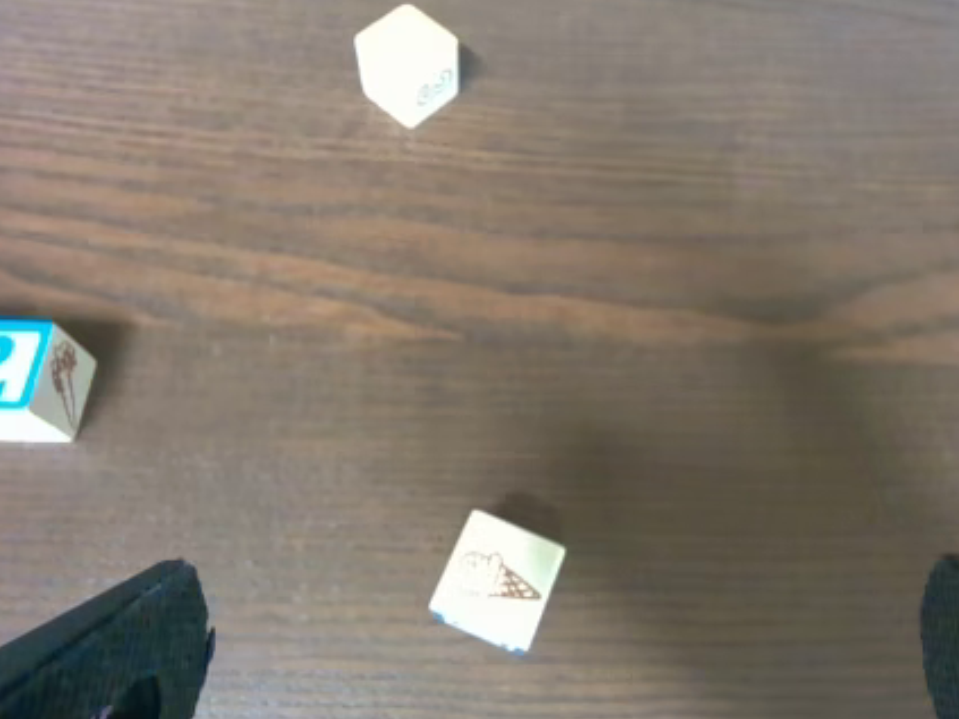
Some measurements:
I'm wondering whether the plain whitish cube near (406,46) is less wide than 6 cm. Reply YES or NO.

YES.

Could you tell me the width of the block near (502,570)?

Around 2.9 cm, I'd say.

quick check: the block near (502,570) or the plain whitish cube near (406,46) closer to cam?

The block, it seems.

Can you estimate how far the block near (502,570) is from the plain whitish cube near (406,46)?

About 20.4 cm.

